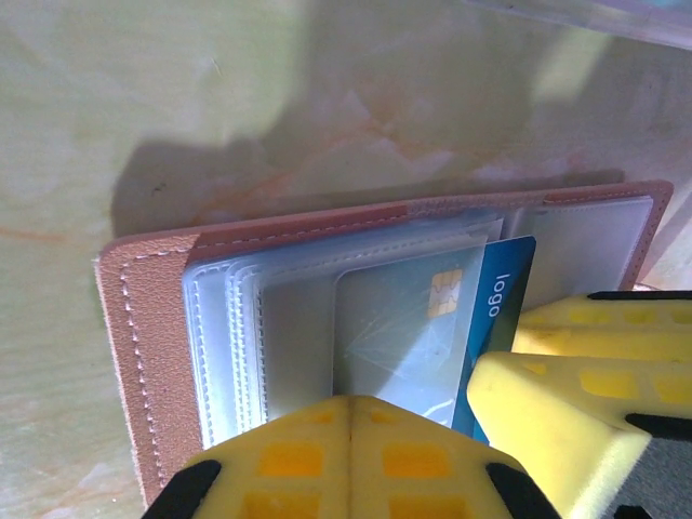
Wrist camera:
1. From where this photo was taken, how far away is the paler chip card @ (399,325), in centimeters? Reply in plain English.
Looking through the camera, the paler chip card @ (399,325) is about 9.3 centimeters away.
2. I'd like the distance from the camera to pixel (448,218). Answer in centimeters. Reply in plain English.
Pixel (448,218) is at a depth of 9.6 centimeters.
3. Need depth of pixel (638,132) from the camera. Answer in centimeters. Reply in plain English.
The camera is separated from pixel (638,132) by 12.8 centimeters.
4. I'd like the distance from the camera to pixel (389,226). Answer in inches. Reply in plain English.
The camera is separated from pixel (389,226) by 3.5 inches.
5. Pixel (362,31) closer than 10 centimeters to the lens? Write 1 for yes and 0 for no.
1
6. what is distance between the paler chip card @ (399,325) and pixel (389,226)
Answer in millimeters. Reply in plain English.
The distance from the paler chip card @ (399,325) to pixel (389,226) is 22 millimeters.
